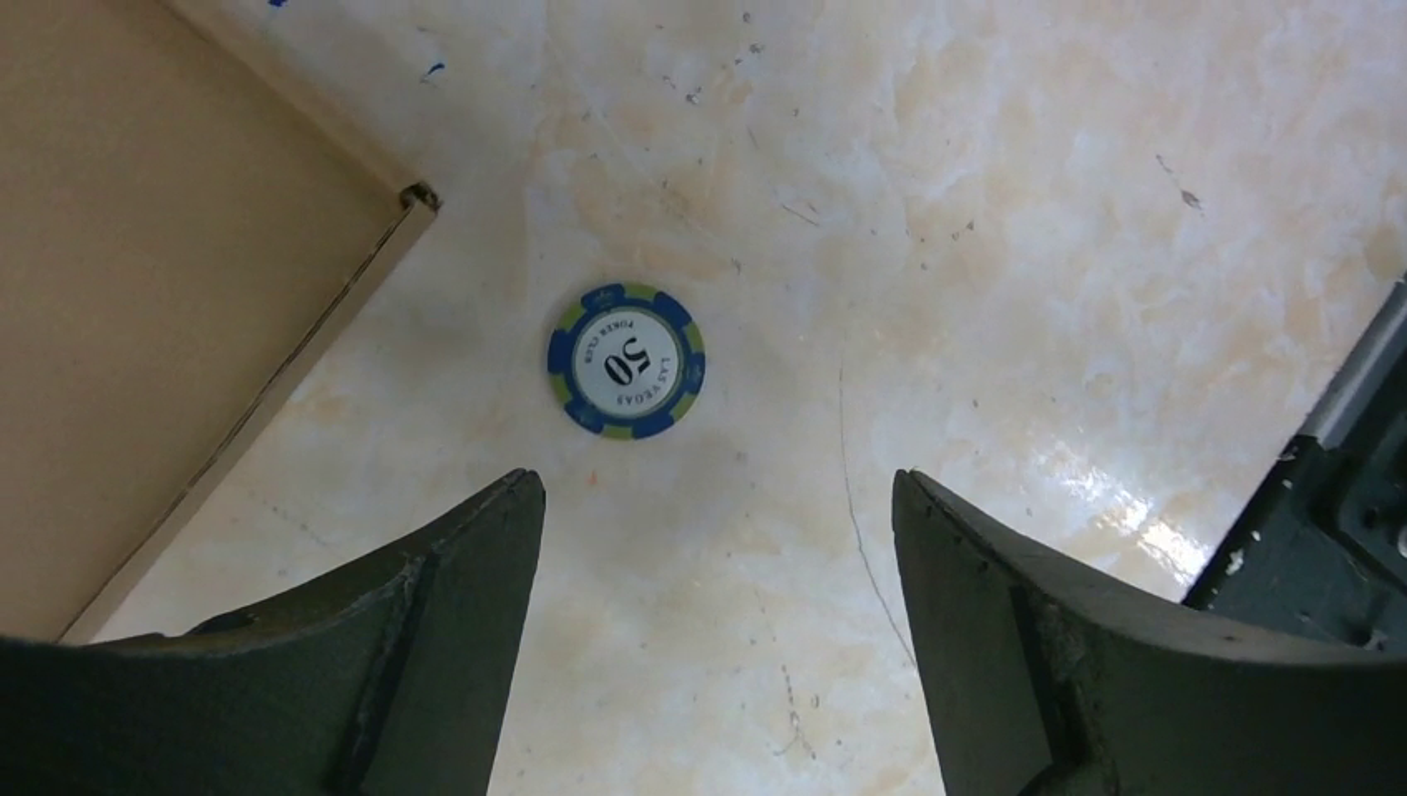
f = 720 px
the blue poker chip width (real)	4.0 centimetres
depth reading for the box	15.7 centimetres
